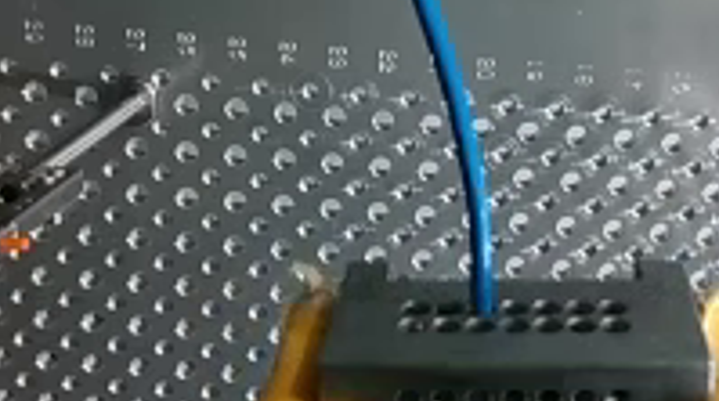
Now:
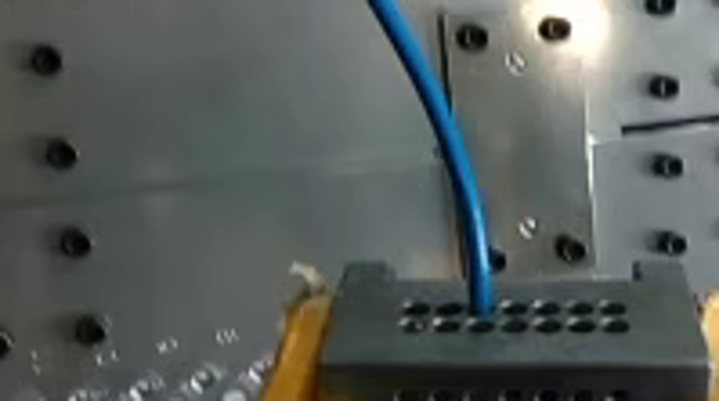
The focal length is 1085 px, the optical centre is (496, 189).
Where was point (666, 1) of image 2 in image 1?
out of view
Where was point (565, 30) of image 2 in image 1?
out of view
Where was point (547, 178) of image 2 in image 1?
out of view
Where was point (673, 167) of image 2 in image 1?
out of view
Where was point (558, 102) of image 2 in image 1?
out of view
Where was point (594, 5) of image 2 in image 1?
out of view
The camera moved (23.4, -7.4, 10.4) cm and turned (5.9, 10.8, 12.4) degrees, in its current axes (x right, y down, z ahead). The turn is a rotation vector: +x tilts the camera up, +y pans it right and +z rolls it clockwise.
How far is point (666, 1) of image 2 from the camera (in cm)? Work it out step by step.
In image 1: out of view, so can't triangulate
Estimated depth ≈ 39.5 cm
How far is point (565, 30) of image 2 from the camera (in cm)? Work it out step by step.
In image 1: out of view, so can't triangulate
Estimated depth ≈ 38.5 cm
